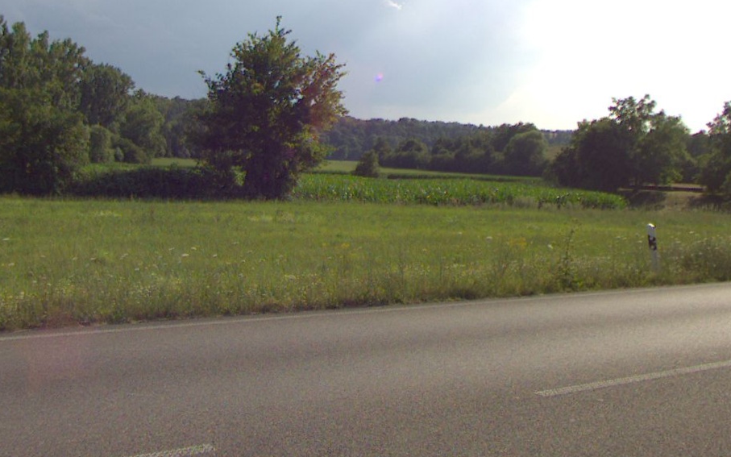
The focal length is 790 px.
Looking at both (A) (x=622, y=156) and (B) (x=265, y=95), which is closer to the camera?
(B) (x=265, y=95)

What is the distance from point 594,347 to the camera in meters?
8.09

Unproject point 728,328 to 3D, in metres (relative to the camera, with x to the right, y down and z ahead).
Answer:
(3.98, 1.06, 9.71)

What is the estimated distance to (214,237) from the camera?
16086 millimetres

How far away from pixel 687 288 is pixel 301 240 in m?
7.05

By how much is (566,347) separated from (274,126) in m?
36.6

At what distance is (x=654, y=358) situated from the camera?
7776 millimetres

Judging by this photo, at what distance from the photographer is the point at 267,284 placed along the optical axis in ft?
34.7

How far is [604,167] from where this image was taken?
3042 inches

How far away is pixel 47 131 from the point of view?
36932mm

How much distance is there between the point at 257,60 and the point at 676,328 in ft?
115

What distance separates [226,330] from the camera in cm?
812

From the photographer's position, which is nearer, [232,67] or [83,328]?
[83,328]

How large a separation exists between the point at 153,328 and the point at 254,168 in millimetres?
34343

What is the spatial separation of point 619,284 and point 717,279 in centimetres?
259

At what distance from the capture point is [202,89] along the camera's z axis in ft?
139

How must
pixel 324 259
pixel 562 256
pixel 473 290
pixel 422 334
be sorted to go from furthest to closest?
pixel 562 256 > pixel 324 259 > pixel 473 290 > pixel 422 334

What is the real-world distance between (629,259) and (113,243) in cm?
963

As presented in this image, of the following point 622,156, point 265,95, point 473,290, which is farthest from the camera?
point 622,156

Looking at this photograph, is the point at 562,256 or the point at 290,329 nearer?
the point at 290,329

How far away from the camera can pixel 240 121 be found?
44.6 metres

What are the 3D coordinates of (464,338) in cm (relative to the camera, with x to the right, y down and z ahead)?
(94, 105, 822)

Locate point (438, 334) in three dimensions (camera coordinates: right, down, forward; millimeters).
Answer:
(695, 1022, 8250)
